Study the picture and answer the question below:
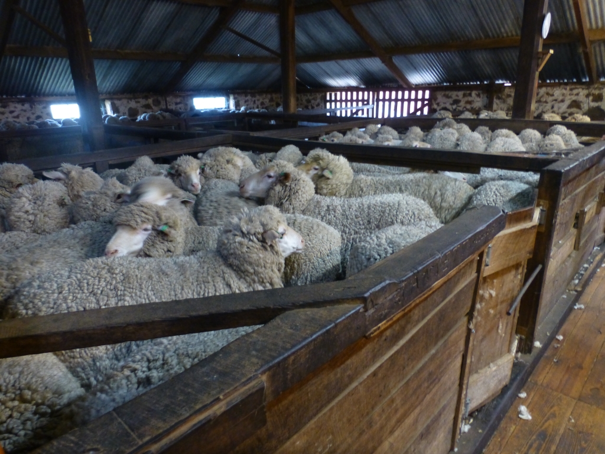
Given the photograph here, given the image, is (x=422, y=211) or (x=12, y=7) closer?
(x=422, y=211)

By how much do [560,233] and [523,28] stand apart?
4005mm

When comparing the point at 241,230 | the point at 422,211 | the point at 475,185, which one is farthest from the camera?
the point at 475,185

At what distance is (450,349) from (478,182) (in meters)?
1.87

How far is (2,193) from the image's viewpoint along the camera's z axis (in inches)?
103

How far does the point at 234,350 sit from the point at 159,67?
1303 centimetres

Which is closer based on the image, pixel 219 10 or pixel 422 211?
pixel 422 211

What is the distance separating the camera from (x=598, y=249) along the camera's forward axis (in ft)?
12.9

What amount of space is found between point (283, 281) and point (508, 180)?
69.1 inches

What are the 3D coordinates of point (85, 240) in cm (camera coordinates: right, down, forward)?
(-114, 7, 200)

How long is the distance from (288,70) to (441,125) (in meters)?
3.82

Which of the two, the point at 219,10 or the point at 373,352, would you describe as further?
the point at 219,10

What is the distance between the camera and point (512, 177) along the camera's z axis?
2828mm

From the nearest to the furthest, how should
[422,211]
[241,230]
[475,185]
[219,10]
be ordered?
1. [241,230]
2. [422,211]
3. [475,185]
4. [219,10]

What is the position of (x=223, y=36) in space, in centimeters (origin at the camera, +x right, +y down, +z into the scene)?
(-239, -571, 1146)

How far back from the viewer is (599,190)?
10.2 ft

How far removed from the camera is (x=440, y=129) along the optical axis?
16.2 ft

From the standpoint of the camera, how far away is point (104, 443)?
482mm

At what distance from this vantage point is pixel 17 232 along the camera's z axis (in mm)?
2174

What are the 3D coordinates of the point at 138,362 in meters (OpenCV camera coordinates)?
(-0.51, 0.42, 1.18)

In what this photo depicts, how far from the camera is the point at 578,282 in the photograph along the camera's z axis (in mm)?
3297

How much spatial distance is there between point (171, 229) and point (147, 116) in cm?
903

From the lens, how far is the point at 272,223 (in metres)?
1.81
